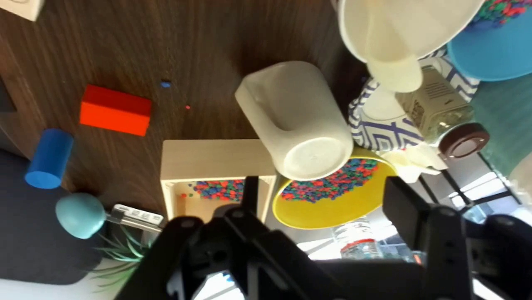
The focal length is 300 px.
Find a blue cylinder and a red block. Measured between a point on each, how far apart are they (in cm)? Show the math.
Blue cylinder: pixel (43, 177), depth ≈ 31.4 cm
Red block: pixel (115, 111), depth ≈ 30.4 cm
Gap across the image ≈ 10.3 cm
Depth gap = 31.4 − 30.4 = 1.0 cm
Distance = √(gap across the image² + depth gap²) = √(10.3² + 1.0²) = 10.3 cm
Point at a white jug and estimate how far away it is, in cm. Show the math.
Pixel: (285, 99)
Edges: (270, 67), (323, 177)
Span in pixels = √((323 − 270)² + (177 − 67)²) = 122 px
Real span ≈ 12.7 cm
Distance = focal length × real span ÷ span in pixels = 300 × 12.7 ÷ 122 = 31.2 cm
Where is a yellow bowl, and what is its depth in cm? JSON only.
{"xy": [301, 215], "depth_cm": 51.8}
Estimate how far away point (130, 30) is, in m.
0.273
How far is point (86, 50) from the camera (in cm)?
28.1
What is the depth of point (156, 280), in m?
0.085
